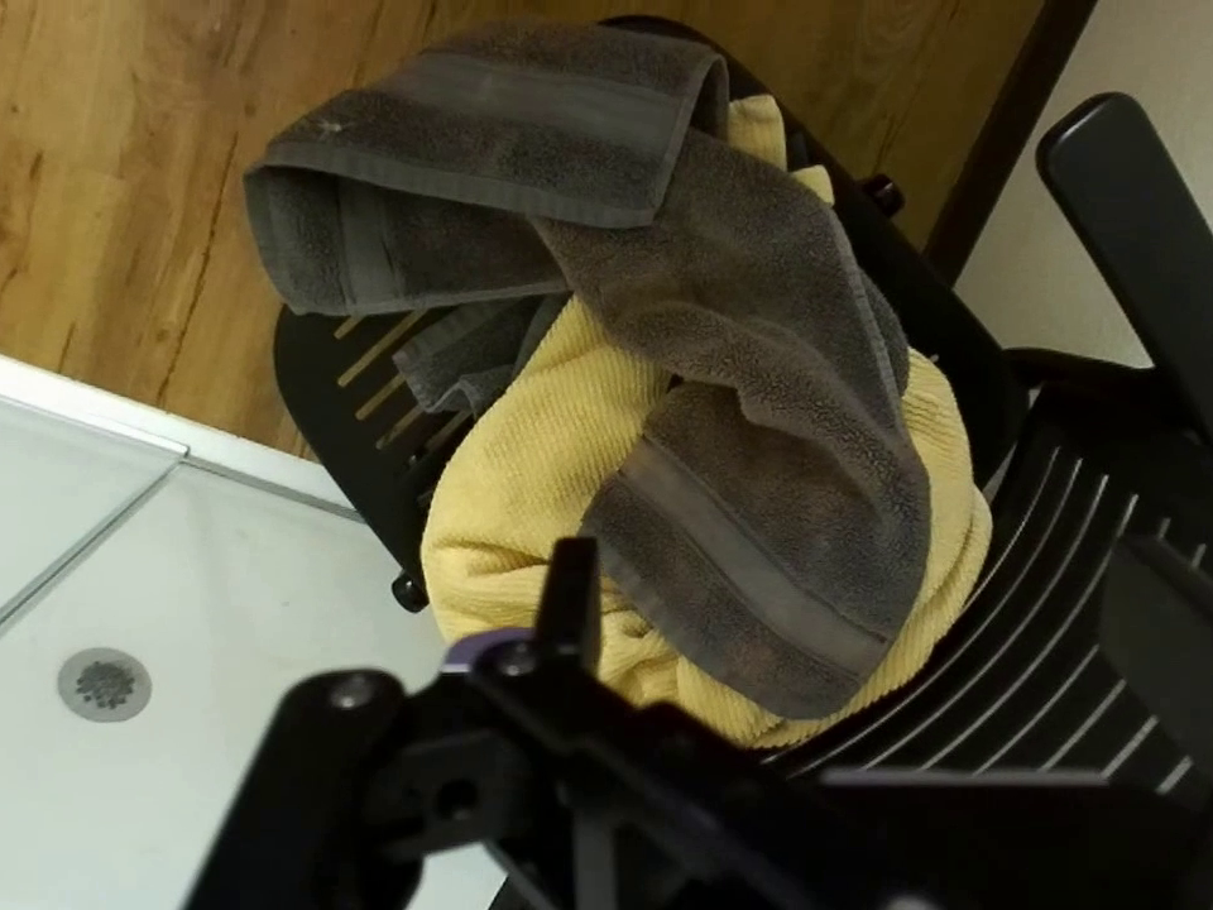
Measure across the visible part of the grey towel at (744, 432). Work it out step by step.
Actual size ≈ 38.3 cm
Edge pixels: (696, 132), (790, 716)
Apparent size = √((790 - 696)² + (716 - 132)²) = 592 px
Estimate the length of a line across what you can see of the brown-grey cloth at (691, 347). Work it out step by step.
Actual size ≈ 46.5 cm
Edge pixels: (389, 77), (925, 555)
Apparent size = √((925 - 389)² + (555 - 77)²) = 718 px
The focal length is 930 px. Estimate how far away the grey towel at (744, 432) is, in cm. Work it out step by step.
Distance from the camera = focal length · actual size / apparent size = 930 · 38.3 / 592 = 60.2 cm
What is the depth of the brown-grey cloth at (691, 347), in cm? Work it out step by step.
Distance from the camera = focal length · actual size / apparent size = 930 · 46.5 / 718 = 60.2 cm
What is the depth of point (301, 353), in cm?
66.8
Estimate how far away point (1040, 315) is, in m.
0.973
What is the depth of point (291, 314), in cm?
66.1
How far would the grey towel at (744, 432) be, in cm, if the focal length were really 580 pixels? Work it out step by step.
Distance from the camera = focal length · actual size / apparent size = 580 · 38.3 / 592 = 37.5 cm
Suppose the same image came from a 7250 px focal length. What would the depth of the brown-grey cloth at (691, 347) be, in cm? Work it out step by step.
Distance from the camera = focal length · actual size / apparent size = 7250 · 46.5 / 718 = 469.5 cm
